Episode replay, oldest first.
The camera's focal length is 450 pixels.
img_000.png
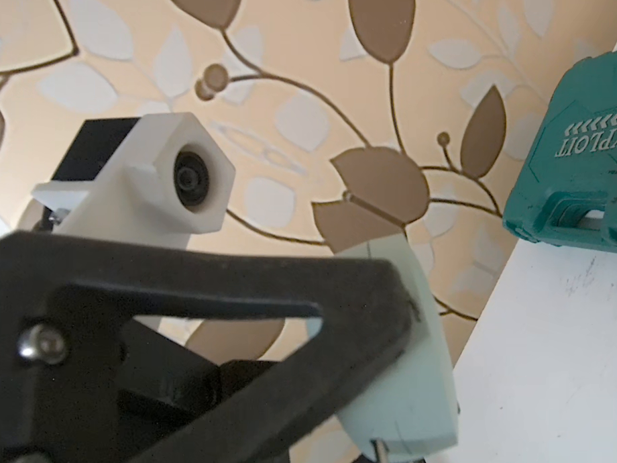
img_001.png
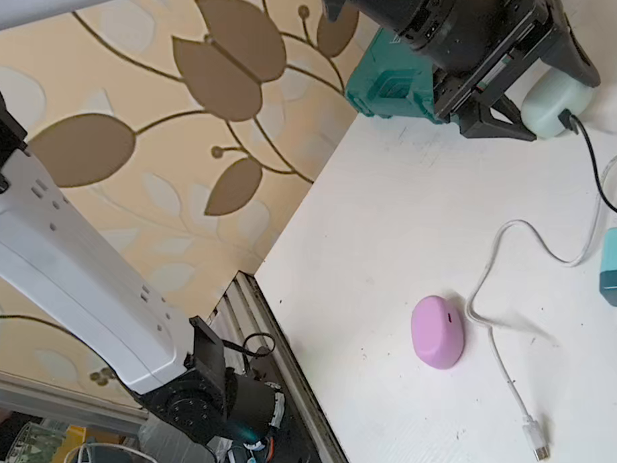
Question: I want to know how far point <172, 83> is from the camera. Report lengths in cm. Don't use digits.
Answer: Sixty-eight centimetres.

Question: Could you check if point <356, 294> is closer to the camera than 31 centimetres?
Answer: No.

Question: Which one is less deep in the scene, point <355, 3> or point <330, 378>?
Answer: Point <355, 3>.

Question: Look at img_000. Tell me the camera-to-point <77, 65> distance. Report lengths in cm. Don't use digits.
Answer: Fifty-five centimetres.

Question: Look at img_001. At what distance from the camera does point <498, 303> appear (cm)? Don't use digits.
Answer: Thirty-four centimetres.

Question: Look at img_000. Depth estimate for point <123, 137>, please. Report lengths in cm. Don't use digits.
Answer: Eighteen centimetres.

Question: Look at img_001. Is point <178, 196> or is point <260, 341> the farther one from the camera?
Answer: Point <178, 196>.

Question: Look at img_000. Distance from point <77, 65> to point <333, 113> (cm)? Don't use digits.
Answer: Twenty-seven centimetres.

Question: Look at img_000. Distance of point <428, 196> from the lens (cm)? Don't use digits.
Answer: Fifty-eight centimetres.

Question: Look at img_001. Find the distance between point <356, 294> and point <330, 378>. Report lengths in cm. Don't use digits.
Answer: Nine centimetres.

